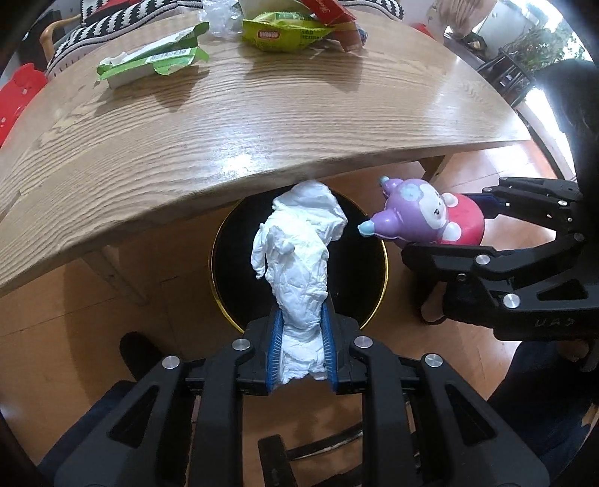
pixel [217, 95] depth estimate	13.9 cm
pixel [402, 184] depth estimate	12.3 cm
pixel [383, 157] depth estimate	14.6 cm
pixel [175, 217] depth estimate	11.4 cm
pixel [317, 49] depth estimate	19.3 cm
